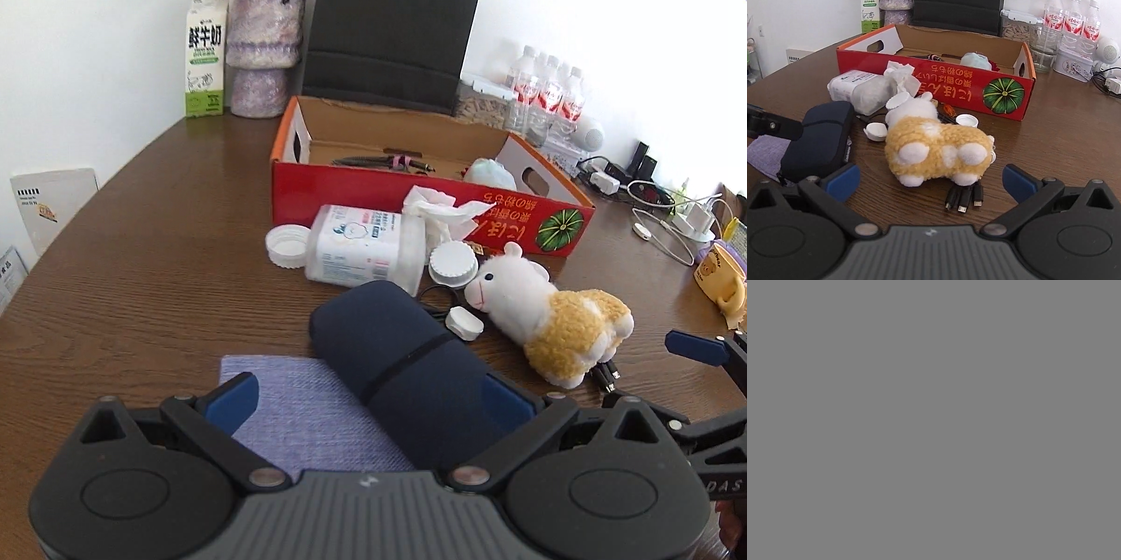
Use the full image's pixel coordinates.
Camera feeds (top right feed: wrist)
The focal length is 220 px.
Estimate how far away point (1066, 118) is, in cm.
32.8
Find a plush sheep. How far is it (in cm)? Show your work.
Position in the image: (936, 145)
Opposite edges: (905, 186), (950, 123)
Size in the image = sqrt((950 - 905)^2 + (186 - 123)^2) = 77 px
True size: about 7.3 cm
Distance = focal length * true size / size in the image = 220 * 7.3 / 77 = 20.9 cm
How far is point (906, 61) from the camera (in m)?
0.318
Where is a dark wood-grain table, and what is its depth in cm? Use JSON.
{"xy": [1063, 145], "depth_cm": 27.0}
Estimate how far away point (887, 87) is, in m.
0.318
